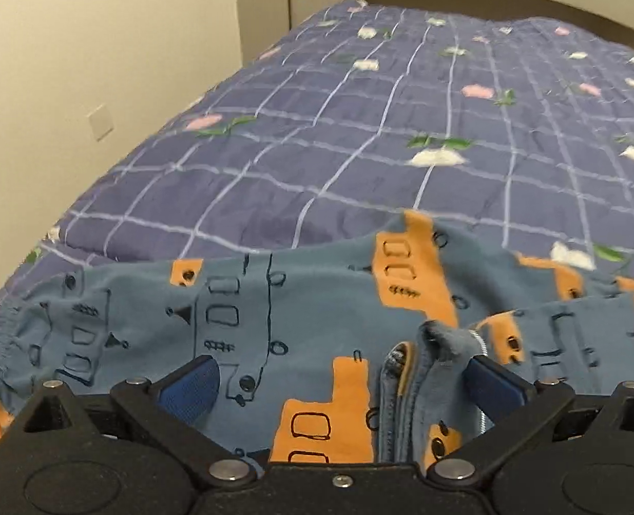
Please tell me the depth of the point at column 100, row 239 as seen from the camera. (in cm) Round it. Estimated at 25 cm.
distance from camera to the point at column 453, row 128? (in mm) Depth: 357 mm.
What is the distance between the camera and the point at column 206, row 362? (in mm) 130 mm or so.
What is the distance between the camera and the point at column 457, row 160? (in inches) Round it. The point at column 457, row 160 sits about 12 in away.
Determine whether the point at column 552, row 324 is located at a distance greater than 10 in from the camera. Nope
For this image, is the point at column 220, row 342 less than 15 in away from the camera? Yep
